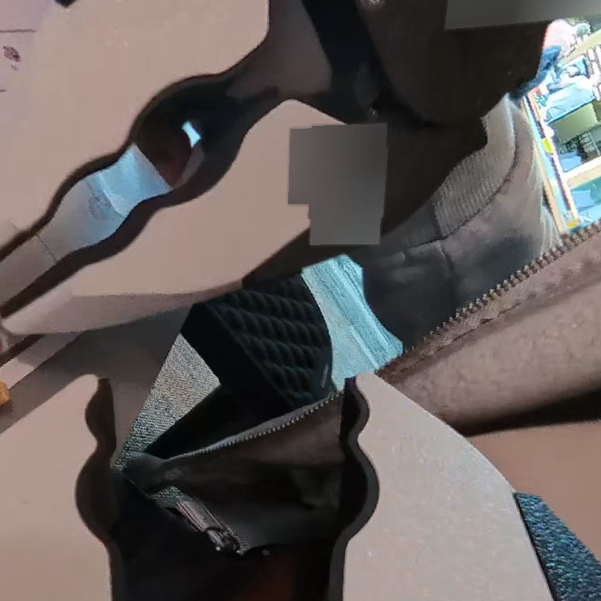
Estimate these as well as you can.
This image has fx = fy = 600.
1. Is the point at (562,205) nearer than 10000 mm to the camera or not?
Yep
2. Is the point at (302,312) nearer than 200 mm to the camera or not?
Nope
3. Is the point at (463,199) nearer than 200 mm to the camera or not?
Nope
4. Is the point at (141,520) nearer than 100 mm to the camera or not?
Nope
